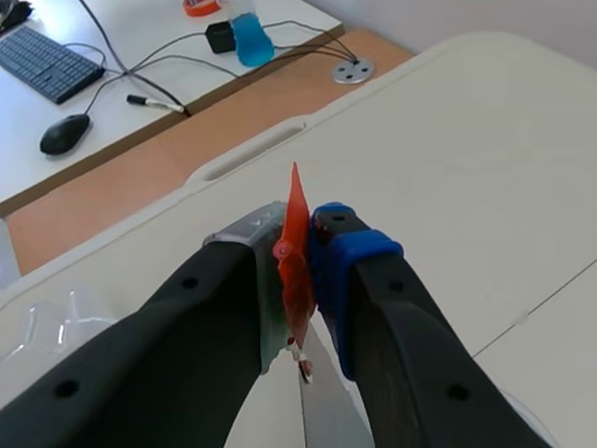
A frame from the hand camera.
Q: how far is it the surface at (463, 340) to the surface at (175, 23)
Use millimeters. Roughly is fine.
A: roughly 1068 mm
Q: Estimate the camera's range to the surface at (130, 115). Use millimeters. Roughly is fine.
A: roughly 978 mm
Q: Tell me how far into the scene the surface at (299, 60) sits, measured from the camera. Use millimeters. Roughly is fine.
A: roughly 983 mm
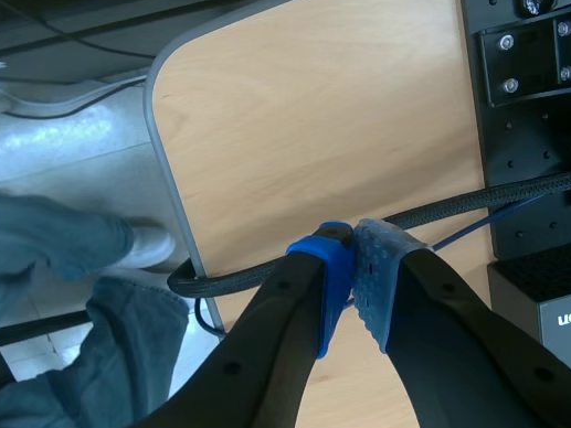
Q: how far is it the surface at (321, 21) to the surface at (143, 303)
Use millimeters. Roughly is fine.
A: roughly 766 mm
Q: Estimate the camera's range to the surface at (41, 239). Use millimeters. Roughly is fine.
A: roughly 731 mm
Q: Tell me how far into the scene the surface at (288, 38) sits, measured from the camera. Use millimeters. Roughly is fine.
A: roughly 302 mm
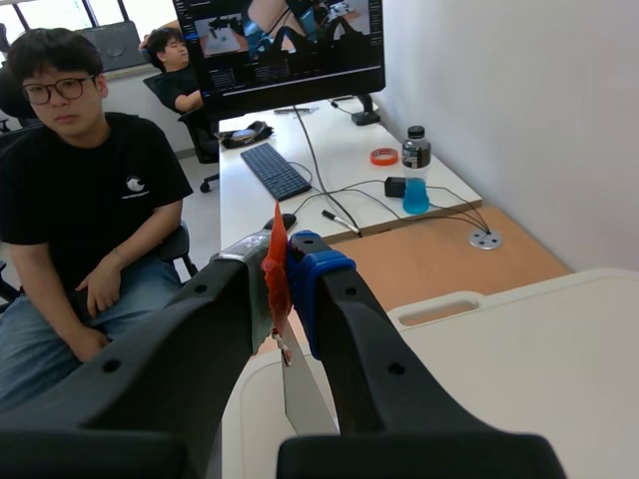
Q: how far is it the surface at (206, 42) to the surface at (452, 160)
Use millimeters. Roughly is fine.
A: roughly 826 mm
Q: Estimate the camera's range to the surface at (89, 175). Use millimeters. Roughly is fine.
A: roughly 1033 mm
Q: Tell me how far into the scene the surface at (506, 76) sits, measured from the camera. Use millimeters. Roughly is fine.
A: roughly 869 mm
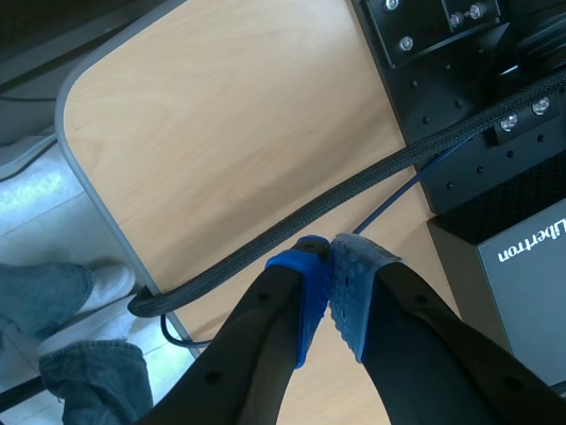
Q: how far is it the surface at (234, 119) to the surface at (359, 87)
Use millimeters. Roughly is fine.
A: roughly 99 mm
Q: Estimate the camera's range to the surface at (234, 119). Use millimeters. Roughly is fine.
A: roughly 316 mm
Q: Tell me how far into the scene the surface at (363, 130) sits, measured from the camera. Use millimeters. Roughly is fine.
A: roughly 332 mm
